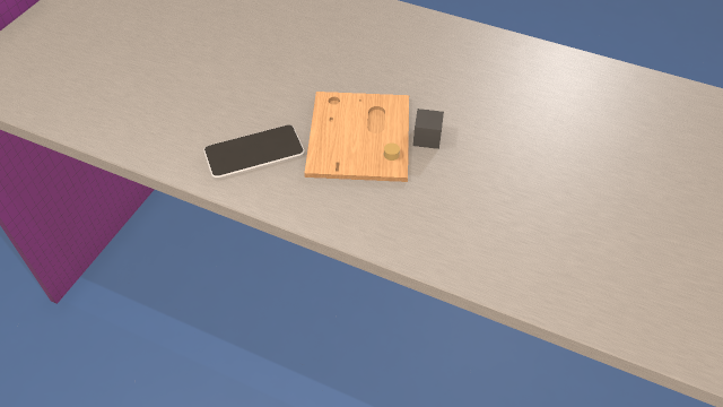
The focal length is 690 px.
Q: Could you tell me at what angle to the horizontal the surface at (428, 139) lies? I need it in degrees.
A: 90
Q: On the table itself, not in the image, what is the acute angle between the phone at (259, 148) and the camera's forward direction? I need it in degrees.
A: 69
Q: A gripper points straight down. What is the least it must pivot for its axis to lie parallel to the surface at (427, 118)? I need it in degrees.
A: 90
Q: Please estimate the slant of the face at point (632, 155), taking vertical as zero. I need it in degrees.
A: 90
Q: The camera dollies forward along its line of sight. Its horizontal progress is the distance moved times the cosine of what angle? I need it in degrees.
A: 51
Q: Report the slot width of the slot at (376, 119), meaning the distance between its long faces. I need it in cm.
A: 3
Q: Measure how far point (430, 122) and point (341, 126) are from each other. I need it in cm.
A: 15
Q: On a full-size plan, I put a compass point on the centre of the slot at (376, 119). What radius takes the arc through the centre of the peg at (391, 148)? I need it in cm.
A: 8
